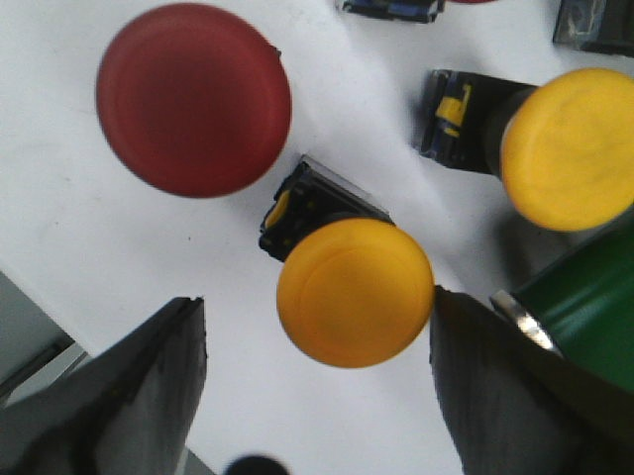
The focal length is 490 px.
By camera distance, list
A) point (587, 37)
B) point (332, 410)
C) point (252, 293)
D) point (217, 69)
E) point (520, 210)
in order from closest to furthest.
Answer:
point (217, 69)
point (520, 210)
point (587, 37)
point (252, 293)
point (332, 410)

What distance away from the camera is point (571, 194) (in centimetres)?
11.7

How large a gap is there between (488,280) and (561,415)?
0.150 m

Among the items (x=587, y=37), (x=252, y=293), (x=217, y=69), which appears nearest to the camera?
(x=217, y=69)

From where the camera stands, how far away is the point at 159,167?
0.099m

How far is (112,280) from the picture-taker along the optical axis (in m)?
0.185

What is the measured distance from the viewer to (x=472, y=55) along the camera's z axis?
17.8 centimetres

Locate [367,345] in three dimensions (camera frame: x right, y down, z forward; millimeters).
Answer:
(12, 31, 118)

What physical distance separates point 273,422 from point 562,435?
0.171 m

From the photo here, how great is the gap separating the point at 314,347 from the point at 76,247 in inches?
4.30

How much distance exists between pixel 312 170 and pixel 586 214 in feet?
0.254

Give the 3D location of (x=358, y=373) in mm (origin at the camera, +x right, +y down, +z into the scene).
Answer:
(18, 68, 213)

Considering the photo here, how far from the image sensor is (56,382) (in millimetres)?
76

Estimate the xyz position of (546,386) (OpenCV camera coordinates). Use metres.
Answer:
(0.033, 0.025, 0.072)

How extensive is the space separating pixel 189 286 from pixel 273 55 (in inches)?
4.62

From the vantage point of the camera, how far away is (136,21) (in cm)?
9.2

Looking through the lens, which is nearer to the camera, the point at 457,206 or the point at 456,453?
the point at 457,206

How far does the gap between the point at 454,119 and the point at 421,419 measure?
14.5 centimetres

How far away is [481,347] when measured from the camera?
0.092 m

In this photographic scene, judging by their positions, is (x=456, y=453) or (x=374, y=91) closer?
(x=374, y=91)

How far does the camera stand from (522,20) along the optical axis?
0.579 ft

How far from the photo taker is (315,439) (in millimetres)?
221

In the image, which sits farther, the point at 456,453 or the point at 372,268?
the point at 456,453
